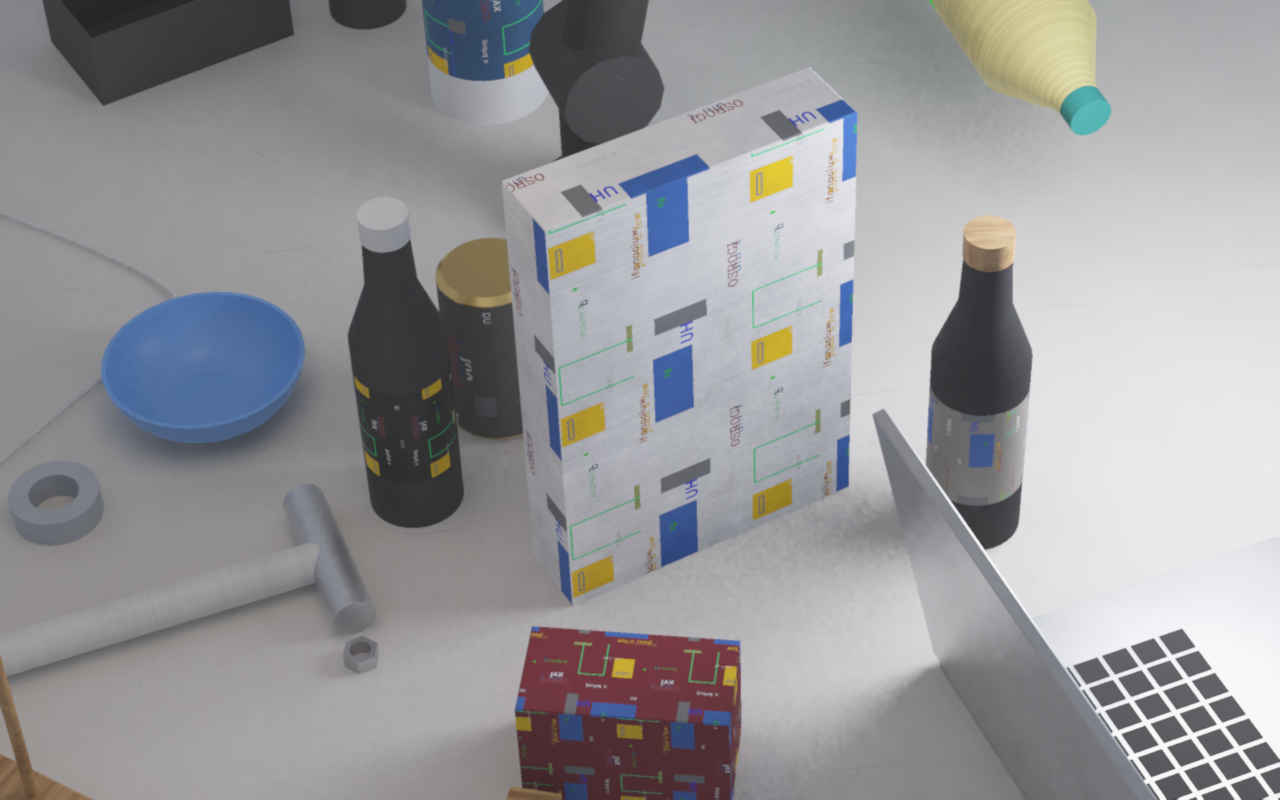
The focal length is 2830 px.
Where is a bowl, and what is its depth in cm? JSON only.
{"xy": [204, 366], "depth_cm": 189.3}
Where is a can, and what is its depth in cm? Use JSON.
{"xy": [481, 337], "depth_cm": 177.3}
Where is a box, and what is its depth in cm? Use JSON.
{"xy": [629, 715], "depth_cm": 156.1}
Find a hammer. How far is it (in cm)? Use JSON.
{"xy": [213, 593], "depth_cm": 171.6}
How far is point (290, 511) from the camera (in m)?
1.768
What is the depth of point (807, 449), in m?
1.751
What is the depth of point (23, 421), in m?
1.866
